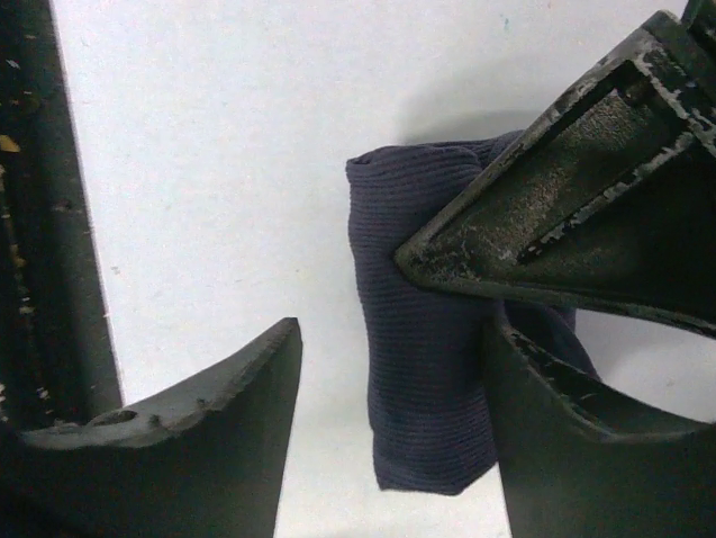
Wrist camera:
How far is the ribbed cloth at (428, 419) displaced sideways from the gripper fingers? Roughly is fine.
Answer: 1 cm right.
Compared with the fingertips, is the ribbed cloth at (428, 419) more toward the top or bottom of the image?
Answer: Bottom.
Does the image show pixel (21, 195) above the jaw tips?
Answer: Yes.
